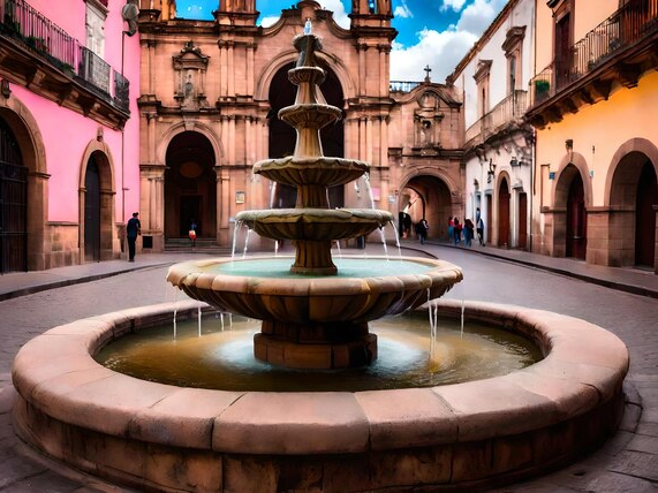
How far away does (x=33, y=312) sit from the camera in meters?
7.74

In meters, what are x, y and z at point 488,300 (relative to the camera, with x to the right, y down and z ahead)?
(2.66, 0.90, 9.02)

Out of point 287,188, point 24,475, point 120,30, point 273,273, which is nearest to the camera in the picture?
point 24,475

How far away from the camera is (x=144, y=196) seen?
23324mm

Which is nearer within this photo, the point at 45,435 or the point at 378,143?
the point at 45,435

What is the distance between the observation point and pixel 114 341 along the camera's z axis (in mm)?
5379

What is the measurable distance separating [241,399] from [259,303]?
1.19 metres

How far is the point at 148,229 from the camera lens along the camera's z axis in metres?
23.3

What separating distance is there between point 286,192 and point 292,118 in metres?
28.2

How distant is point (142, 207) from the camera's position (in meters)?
23.3

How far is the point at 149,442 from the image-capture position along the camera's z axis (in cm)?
260

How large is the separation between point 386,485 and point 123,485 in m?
1.31

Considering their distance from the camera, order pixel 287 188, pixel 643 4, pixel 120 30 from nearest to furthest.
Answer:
1. pixel 643 4
2. pixel 120 30
3. pixel 287 188

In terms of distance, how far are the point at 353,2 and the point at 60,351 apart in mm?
24874

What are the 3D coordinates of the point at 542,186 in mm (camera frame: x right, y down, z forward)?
(7908, -2246, 20024)

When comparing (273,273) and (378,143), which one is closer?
(273,273)

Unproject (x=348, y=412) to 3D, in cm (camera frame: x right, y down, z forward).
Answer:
(9, 81, 261)

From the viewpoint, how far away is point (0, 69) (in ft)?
39.0

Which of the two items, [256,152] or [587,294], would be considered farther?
[256,152]

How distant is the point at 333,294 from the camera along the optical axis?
3.71m

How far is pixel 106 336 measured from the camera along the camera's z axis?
5.10m

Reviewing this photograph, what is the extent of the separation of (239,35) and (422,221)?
13026mm

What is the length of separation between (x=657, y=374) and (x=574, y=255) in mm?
15086
